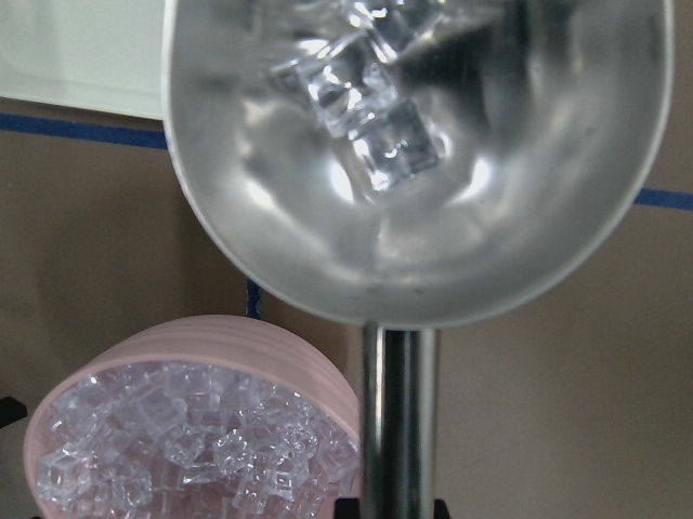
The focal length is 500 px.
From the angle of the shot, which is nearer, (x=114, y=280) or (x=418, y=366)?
(x=418, y=366)

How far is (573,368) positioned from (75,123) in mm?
343

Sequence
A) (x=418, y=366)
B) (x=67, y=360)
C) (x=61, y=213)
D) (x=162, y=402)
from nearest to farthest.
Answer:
1. (x=418, y=366)
2. (x=162, y=402)
3. (x=61, y=213)
4. (x=67, y=360)

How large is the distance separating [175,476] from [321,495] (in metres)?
0.094

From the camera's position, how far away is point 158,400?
10.42 inches

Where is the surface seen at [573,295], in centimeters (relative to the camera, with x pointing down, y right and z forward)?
(2.4, 14.0, 31.1)

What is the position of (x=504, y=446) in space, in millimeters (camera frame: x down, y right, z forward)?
(139, 115, 369)

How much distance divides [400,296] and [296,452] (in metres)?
0.223

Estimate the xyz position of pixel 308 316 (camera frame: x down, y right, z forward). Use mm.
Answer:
(38, -26, 327)

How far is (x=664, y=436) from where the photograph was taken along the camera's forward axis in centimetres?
35.6

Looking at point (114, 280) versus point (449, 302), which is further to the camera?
point (114, 280)

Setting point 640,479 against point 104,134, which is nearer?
point 104,134

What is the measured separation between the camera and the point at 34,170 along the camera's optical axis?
296 millimetres

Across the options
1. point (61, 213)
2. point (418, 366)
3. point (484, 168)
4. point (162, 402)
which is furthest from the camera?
point (61, 213)

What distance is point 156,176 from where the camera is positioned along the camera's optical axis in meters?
0.293

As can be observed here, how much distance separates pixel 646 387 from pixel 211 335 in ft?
0.947

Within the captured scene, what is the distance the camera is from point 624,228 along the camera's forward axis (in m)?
0.290

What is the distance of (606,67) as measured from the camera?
0.439 feet

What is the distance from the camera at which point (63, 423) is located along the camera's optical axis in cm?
27.0

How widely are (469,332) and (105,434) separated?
227mm

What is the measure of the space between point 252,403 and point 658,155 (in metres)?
0.258

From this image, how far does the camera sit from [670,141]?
26.7 cm

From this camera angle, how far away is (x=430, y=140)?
142mm
